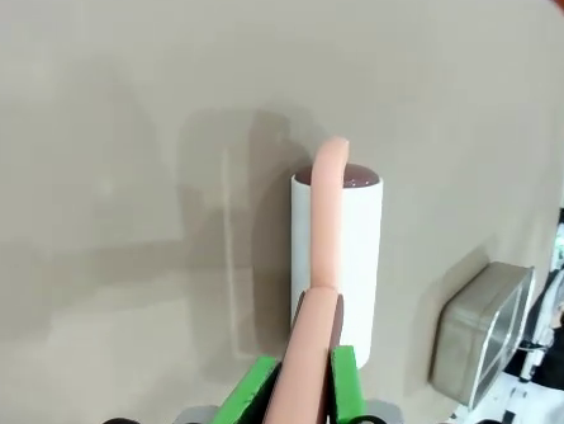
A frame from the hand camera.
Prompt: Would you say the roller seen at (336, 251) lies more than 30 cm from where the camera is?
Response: no

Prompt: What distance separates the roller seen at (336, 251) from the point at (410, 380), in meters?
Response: about 0.285 m

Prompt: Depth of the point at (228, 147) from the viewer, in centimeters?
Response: about 19.6 cm

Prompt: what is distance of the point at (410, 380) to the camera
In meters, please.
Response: about 0.412 m

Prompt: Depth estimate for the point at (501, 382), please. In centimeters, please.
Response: about 87.5 cm

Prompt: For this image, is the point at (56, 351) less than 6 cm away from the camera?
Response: no

